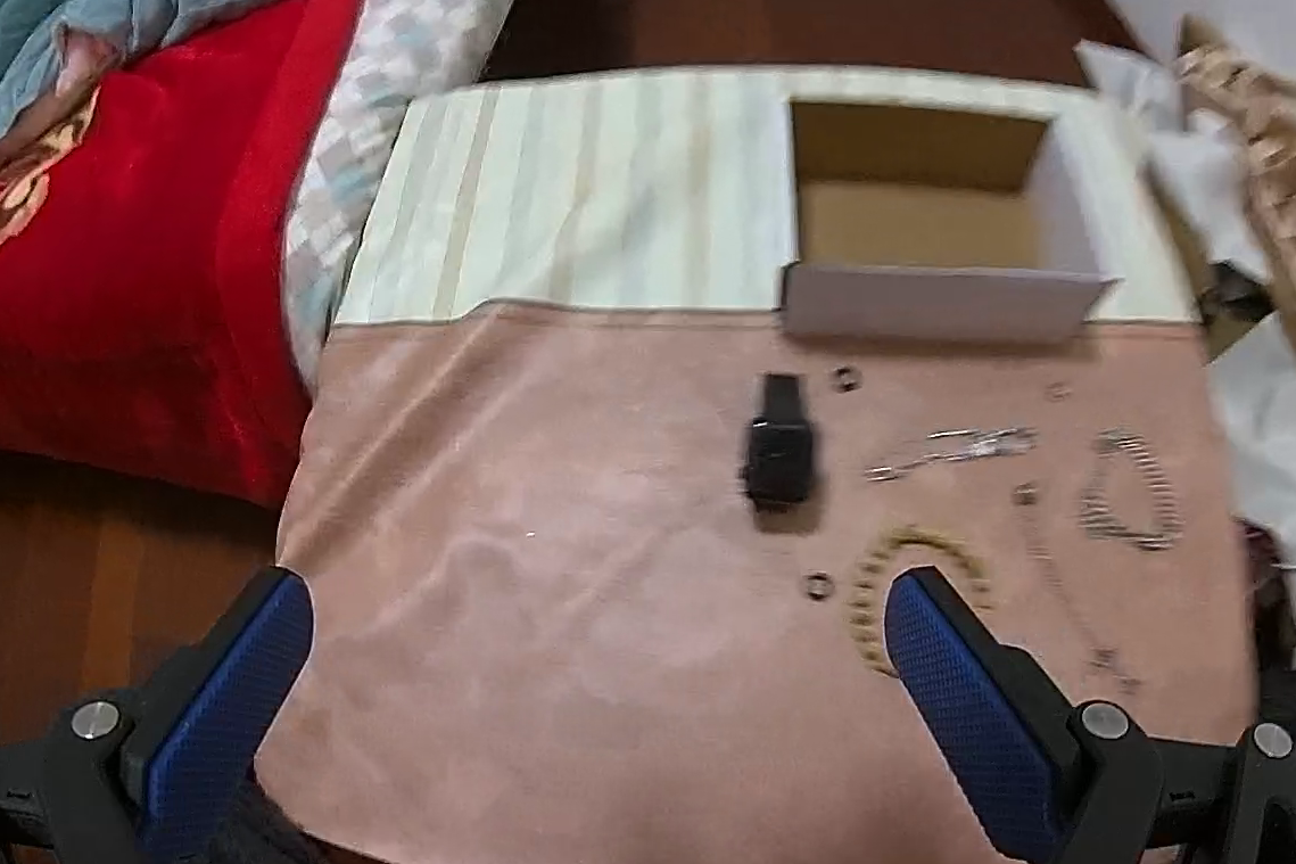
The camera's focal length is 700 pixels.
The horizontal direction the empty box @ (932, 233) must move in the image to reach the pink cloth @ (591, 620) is left.
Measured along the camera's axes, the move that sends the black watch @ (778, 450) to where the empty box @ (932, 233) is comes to 13cm to the right, 12cm up and 9cm forward.
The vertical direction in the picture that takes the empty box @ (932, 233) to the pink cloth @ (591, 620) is down.
